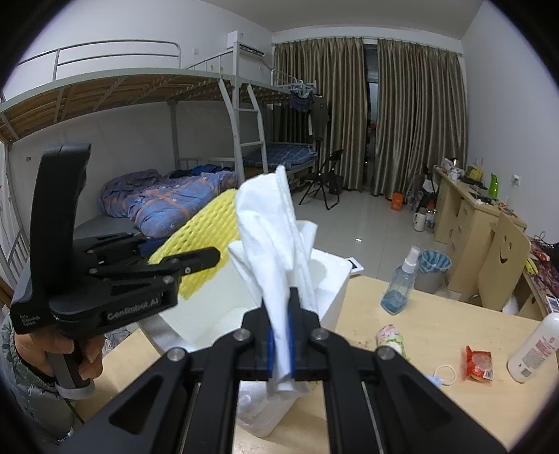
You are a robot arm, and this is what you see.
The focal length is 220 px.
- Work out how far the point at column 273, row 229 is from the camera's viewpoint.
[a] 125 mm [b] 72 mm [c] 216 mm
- [a] 125 mm
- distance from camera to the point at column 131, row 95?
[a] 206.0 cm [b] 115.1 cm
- [b] 115.1 cm
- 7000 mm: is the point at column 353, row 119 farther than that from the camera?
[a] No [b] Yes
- [a] No
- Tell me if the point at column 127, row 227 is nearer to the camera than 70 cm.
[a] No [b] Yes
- [a] No
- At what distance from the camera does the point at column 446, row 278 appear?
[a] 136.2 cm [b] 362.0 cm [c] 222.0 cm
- [a] 136.2 cm
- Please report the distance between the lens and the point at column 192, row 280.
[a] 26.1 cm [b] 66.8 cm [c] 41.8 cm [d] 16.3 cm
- [d] 16.3 cm
